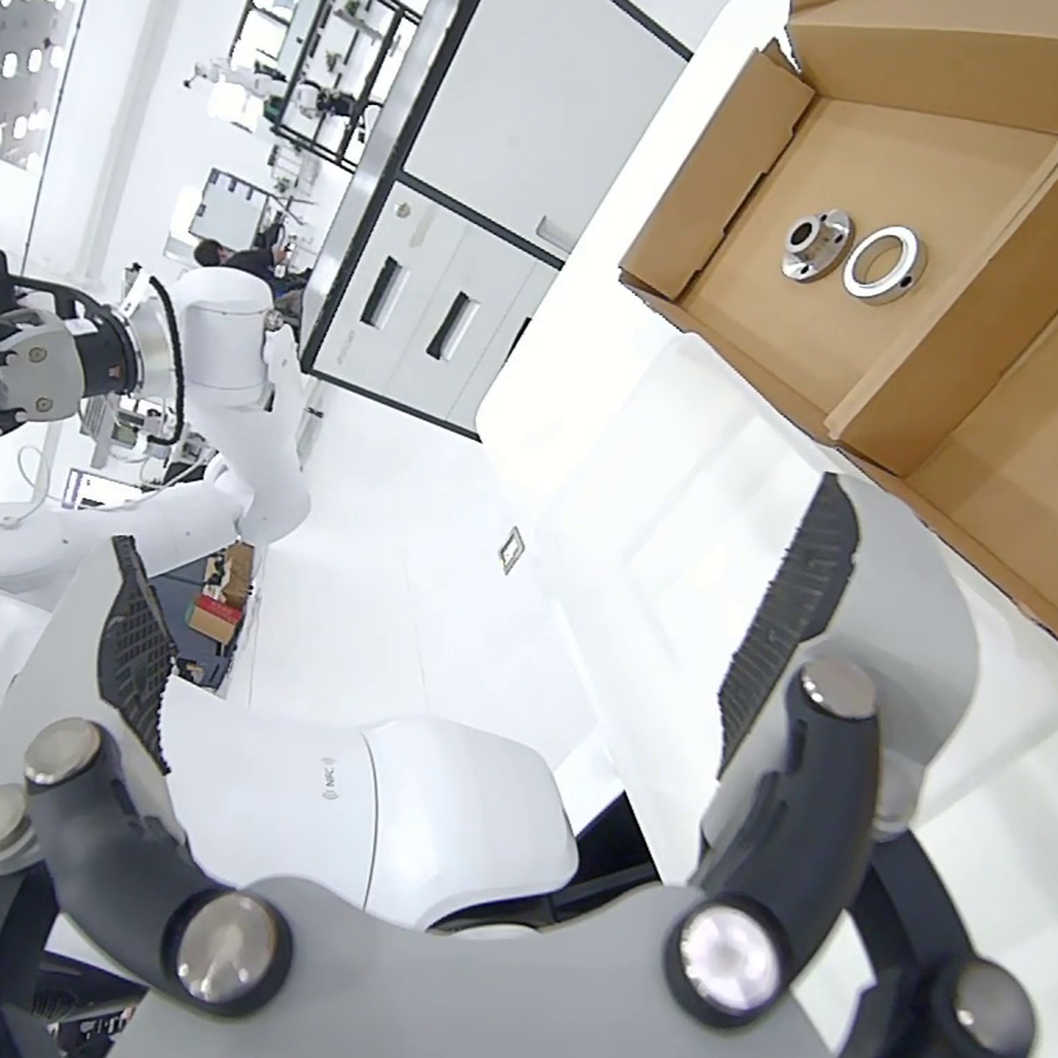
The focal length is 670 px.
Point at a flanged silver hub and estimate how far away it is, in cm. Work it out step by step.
Position in the image: (818, 245)
Endpoints: (792, 279), (837, 211)
Apparent span = sqrt((837 - 792)**2 + (279 - 211)**2) = 82 px
Actual span ~ 5.7 cm
Depth = focal length * actual span / apparent span = 670 * 5.7 / 82 = 46.6 cm
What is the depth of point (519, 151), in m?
1.000
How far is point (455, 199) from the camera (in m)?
1.011
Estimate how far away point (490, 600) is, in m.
2.275
